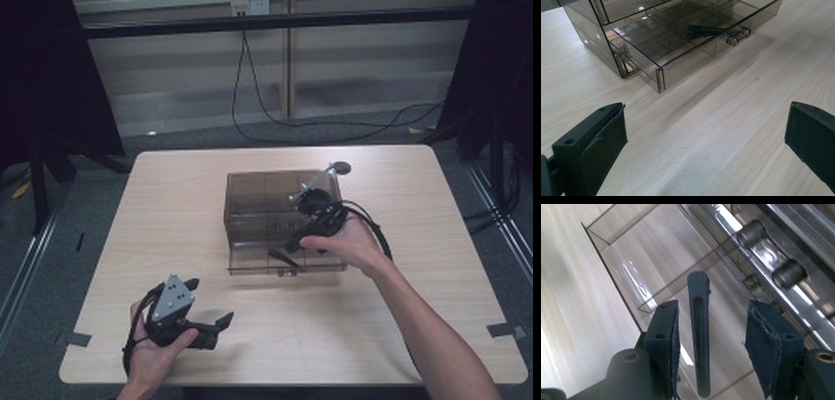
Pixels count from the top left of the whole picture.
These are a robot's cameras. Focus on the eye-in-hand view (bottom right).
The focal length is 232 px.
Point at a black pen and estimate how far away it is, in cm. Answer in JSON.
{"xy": [700, 332], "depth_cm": 13.3}
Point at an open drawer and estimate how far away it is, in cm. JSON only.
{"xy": [627, 261], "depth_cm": 22.0}
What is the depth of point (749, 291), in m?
0.18
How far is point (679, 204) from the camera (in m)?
0.22
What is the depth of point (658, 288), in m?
0.20
